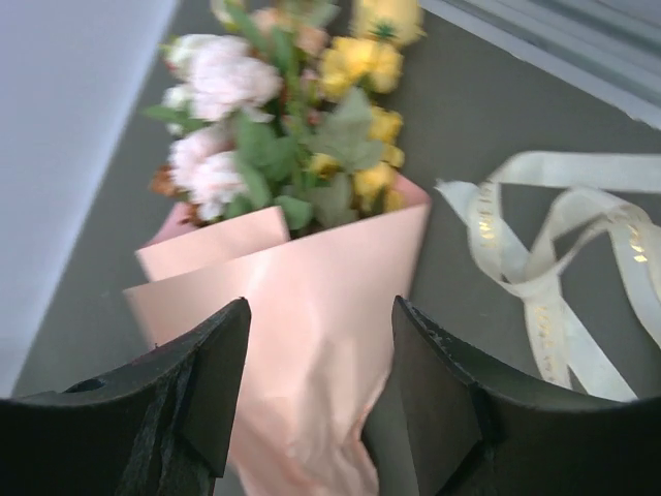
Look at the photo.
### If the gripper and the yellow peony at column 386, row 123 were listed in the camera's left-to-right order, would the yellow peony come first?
no

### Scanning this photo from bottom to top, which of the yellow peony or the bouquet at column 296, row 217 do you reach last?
the yellow peony

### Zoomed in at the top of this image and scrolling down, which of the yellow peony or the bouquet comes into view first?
the yellow peony

